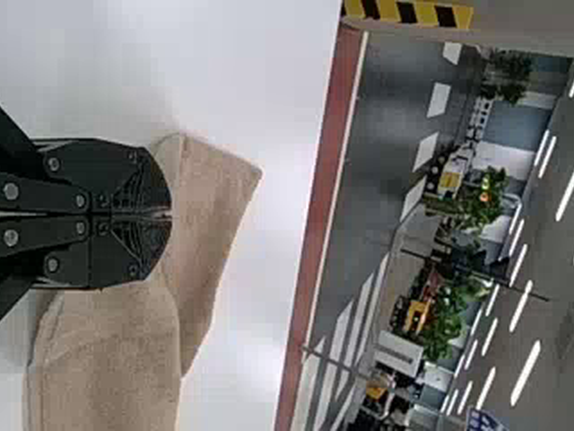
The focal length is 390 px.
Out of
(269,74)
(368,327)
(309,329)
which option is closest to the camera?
(269,74)

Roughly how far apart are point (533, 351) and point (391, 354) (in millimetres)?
2446

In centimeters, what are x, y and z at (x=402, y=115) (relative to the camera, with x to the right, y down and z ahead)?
(144.5, -124.4, 478.5)

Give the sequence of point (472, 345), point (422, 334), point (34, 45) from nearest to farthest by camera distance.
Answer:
point (34, 45) → point (422, 334) → point (472, 345)

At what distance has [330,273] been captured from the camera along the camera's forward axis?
3.959 m

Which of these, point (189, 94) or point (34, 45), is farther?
point (189, 94)

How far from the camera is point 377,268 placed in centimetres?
635.5

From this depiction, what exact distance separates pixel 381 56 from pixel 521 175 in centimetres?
1189.5

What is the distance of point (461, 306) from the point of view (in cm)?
1264.0

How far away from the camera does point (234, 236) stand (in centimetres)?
45.0

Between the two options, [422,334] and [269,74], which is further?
[422,334]

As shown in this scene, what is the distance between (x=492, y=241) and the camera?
12727mm

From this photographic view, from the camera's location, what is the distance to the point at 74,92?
0.890 feet

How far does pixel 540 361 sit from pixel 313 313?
14.163ft

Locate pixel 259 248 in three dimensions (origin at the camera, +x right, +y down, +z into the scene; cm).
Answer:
(-4.0, 4.8, 56.5)

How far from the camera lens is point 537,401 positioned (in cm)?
532.3

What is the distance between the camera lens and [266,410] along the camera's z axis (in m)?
0.798

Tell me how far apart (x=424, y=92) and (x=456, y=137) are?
6.843 m

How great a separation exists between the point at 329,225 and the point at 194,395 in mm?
2954

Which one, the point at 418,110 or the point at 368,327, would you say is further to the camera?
the point at 368,327

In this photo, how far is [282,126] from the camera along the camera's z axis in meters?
0.519

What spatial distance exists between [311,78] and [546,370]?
21.558 ft

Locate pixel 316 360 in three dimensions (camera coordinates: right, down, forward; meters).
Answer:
(0.348, 1.683, 4.516)
